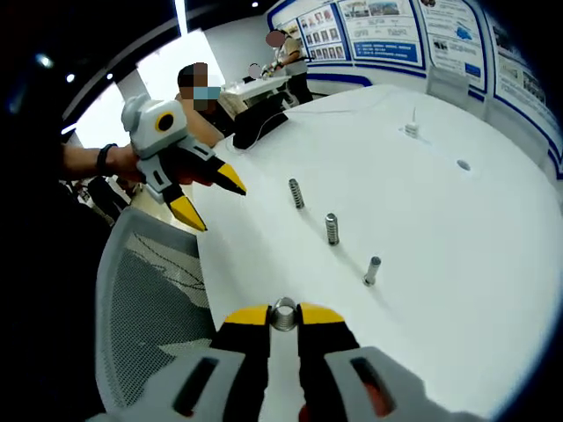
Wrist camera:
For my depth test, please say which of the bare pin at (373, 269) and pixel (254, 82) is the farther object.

Pixel (254, 82)

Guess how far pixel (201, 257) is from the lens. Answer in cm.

31.5 cm

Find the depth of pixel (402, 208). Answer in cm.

26.1 cm

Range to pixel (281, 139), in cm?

52.5 cm

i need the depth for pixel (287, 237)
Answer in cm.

29.1 cm

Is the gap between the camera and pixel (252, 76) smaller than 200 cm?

No

